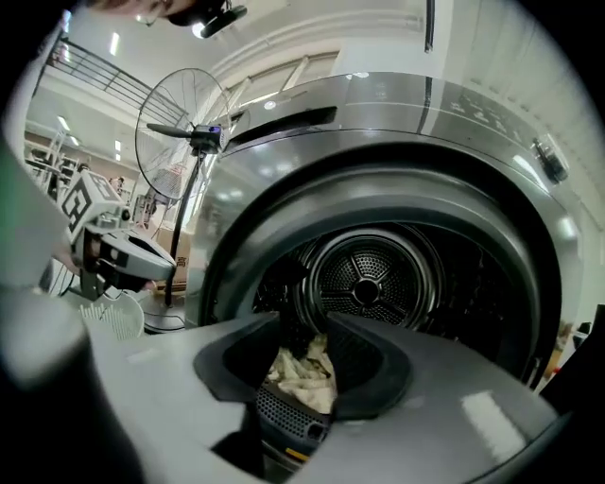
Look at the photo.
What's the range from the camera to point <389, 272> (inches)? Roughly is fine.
The camera is 20 inches from point <389, 272>.
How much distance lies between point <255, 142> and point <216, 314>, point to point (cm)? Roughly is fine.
I'd say 23 centimeters.
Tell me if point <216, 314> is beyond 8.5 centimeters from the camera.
Yes
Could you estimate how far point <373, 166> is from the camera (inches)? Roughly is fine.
4 inches, roughly.
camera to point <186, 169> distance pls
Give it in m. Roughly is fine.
The depth is 2.22 meters.
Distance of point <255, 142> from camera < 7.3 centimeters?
No
